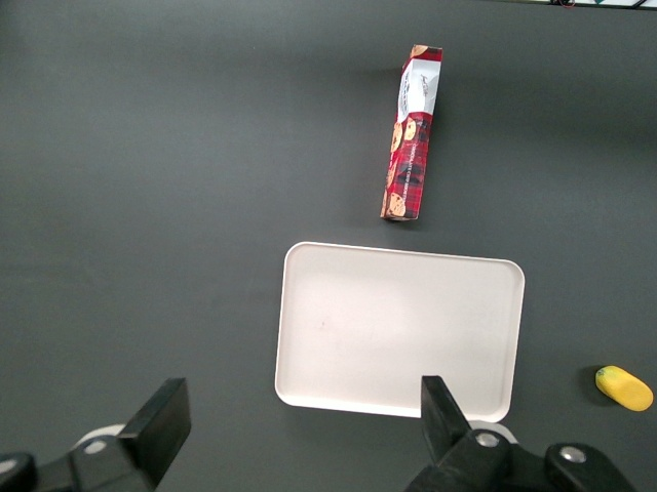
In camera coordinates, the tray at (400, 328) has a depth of 612 mm.
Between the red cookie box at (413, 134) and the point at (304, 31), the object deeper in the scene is the point at (304, 31).
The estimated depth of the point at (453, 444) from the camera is 110 mm.
